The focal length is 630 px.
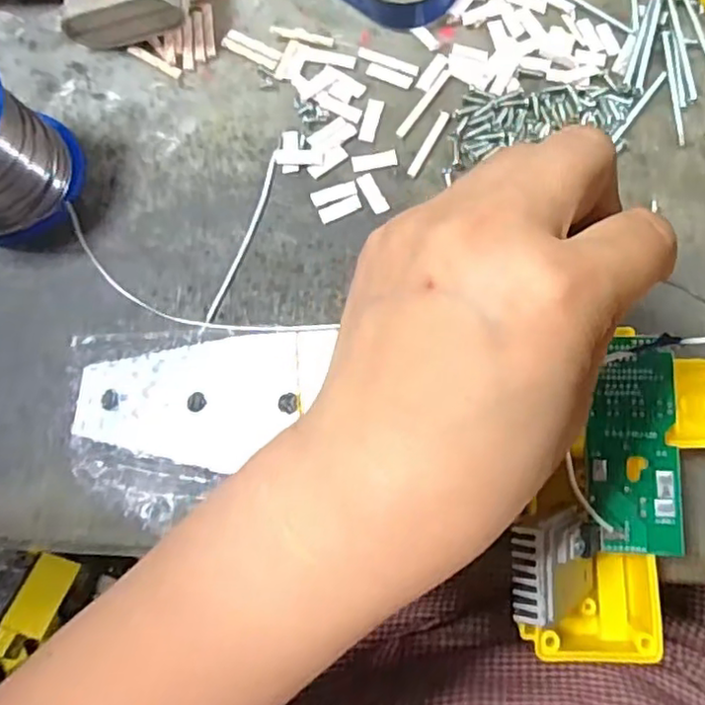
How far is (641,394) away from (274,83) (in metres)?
0.220

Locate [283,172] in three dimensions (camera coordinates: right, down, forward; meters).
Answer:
(-0.031, -0.086, 0.296)

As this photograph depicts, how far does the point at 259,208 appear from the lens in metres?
0.296

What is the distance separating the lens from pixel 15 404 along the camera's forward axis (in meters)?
0.296

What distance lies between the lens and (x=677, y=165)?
0.273 m

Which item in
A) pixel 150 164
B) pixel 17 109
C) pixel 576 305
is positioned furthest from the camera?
pixel 150 164

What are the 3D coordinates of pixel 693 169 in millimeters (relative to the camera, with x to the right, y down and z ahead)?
(162, -87, 271)

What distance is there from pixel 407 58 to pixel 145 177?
0.451ft

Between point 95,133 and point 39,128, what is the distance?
28 millimetres

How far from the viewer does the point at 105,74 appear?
1.042 ft

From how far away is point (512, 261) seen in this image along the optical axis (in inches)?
5.27

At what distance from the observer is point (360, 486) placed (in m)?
0.154

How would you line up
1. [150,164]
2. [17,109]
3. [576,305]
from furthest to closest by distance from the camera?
1. [150,164]
2. [17,109]
3. [576,305]

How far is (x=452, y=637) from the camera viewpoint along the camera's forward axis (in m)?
0.408

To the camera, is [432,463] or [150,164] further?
[150,164]

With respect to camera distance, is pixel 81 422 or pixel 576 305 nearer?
pixel 576 305

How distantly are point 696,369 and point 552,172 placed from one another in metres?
0.140

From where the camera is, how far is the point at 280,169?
0.296m

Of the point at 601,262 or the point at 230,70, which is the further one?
the point at 230,70

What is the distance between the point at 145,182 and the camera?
0.998 feet

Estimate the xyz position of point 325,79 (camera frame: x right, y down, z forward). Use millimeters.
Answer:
(-13, -135, 299)

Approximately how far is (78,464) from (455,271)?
7.54 inches

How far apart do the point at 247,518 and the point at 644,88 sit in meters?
0.257
